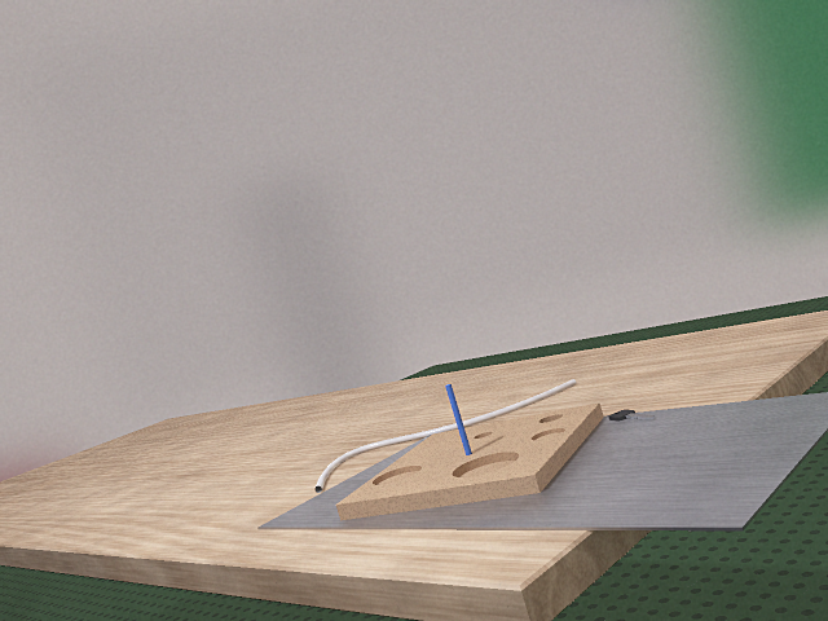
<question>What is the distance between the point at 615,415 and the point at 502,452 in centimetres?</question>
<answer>11.3 centimeters</answer>
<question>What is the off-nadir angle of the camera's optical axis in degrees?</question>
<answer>87 degrees</answer>
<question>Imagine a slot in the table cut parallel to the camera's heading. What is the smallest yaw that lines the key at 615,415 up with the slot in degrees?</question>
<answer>21 degrees</answer>
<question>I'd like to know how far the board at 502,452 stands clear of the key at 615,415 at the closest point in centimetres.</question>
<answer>0.8 centimeters</answer>
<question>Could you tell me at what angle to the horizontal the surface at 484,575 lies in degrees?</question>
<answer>0 degrees</answer>
